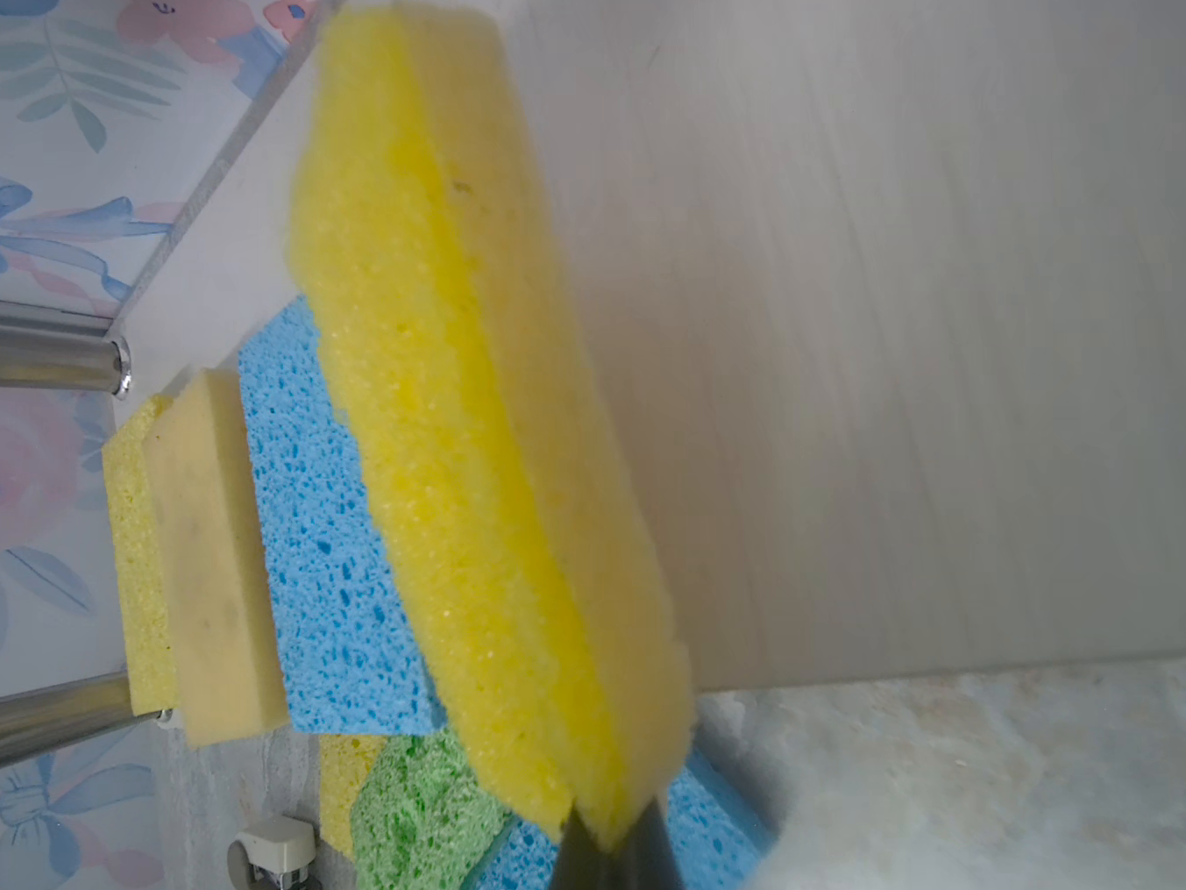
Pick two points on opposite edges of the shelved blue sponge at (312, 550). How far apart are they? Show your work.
Real size ≈ 12.3 cm
Edges: (246, 344), (372, 733)
Size in pixels = √((372 - 246)² + (733 - 344)²) = 409 px
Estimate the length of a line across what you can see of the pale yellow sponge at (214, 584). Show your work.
Real size ≈ 11.2 cm
Edges: (185, 388), (237, 738)
Size in pixels = √((237 - 185)² + (738 - 388)²) = 354 px
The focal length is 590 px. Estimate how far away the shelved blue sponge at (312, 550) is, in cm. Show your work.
Depth = focal length × real size / size in pixels = 590 × 12.3 / 409 = 17.7 cm
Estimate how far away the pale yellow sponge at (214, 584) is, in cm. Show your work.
Depth = focal length × real size / size in pixels = 590 × 11.2 / 354 = 18.7 cm
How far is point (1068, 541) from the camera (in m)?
0.08
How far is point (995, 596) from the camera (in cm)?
8.5
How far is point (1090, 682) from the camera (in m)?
0.13
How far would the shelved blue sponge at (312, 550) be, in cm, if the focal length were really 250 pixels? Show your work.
Depth = focal length × real size / size in pixels = 250 × 12.3 / 409 = 7.5 cm
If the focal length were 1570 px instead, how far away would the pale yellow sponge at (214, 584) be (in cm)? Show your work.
Depth = focal length × real size / size in pixels = 1570 × 11.2 / 354 = 49.7 cm
